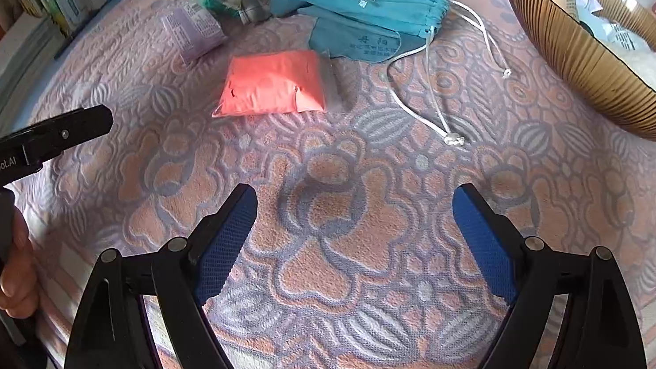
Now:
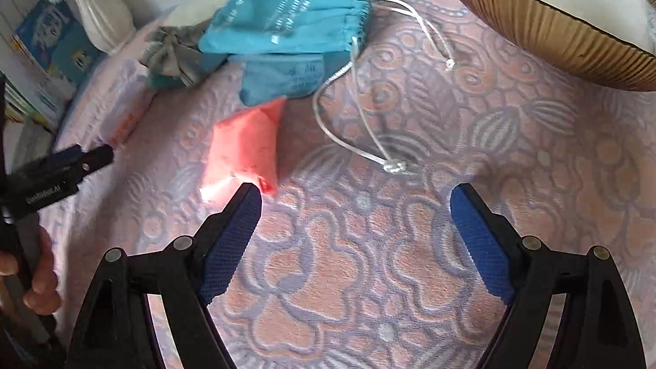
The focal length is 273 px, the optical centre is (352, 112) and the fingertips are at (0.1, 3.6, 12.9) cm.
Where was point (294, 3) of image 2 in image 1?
out of view
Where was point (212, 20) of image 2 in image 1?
out of view
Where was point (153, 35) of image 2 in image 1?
out of view
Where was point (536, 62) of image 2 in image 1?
[569, 95]
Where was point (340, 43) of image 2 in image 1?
[418, 27]
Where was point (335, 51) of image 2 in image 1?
[408, 34]
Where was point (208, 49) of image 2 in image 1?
out of view
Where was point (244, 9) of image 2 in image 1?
out of view
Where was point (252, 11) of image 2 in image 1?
out of view
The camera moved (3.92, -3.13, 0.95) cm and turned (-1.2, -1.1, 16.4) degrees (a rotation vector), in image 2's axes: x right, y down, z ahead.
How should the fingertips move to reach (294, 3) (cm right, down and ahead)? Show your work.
In image 1: out of view, so can't triangulate
Estimated depth ≈ 20.2 cm
Right of the camera ≈ -4.6 cm
Down from the camera ≈ -8.6 cm
From the fingertips = (right, down, depth) - fingertips = (-4.6, -8.6, 20.2) - (0.1, 3.6, 12.9) = (-4.7, -12.2, 7.3) cm
Is that point where the fingertips would close? no
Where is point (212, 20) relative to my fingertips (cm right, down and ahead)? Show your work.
In image 1: out of view, so can't triangulate
Estimated depth ≈ 19.4 cm
Right of the camera ≈ -11.5 cm
Down from the camera ≈ -7.6 cm
From the fingertips = (right, down, depth) - fingertips = (-11.5, -7.6, 19.4) - (0.1, 3.6, 12.9) = (-11.6, -11.2, 6.5) cm
Is that point where the fingertips would close? no
